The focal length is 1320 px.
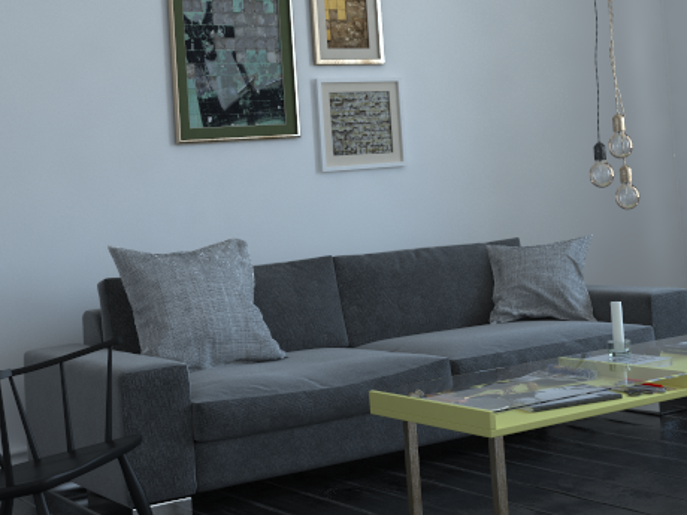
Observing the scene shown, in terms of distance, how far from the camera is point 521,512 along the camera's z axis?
3935 mm

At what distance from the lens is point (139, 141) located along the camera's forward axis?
211 inches

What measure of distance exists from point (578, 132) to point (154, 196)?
87.2 inches

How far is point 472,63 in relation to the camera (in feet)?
20.1

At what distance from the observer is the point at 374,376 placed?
455 centimetres

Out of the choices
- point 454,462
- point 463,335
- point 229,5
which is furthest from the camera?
point 229,5

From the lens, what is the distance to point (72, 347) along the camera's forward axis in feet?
16.2

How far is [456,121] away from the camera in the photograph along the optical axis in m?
6.09

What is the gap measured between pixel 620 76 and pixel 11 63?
3.05 m

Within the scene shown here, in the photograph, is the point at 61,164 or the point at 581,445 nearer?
the point at 581,445

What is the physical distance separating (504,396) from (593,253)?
11.1ft

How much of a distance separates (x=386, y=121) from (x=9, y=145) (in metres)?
1.65

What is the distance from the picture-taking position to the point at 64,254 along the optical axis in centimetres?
523

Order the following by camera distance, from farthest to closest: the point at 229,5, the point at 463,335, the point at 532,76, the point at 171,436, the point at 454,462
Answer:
the point at 532,76
the point at 229,5
the point at 463,335
the point at 454,462
the point at 171,436

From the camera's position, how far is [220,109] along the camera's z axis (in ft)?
18.1

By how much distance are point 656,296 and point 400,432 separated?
4.13ft

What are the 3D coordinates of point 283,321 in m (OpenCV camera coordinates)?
(-0.23, 0.24, 5.18)

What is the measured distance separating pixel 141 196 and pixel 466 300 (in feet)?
4.60

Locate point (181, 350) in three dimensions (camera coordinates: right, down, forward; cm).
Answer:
(-55, 31, 470)

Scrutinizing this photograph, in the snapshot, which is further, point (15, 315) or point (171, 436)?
point (15, 315)

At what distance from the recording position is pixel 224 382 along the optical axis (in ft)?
14.5

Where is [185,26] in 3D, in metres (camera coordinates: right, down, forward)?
(-0.65, -0.95, 5.44)

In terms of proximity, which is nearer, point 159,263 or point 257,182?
point 159,263
